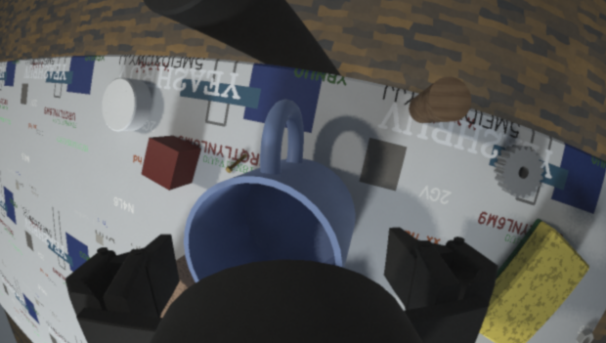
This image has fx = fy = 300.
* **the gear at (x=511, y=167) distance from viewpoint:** 15.9 cm
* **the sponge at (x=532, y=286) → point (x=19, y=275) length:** 75.8 cm
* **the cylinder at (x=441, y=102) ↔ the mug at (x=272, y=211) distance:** 14.1 cm
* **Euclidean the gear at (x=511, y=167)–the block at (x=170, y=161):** 22.9 cm
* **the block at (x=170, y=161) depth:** 19.8 cm
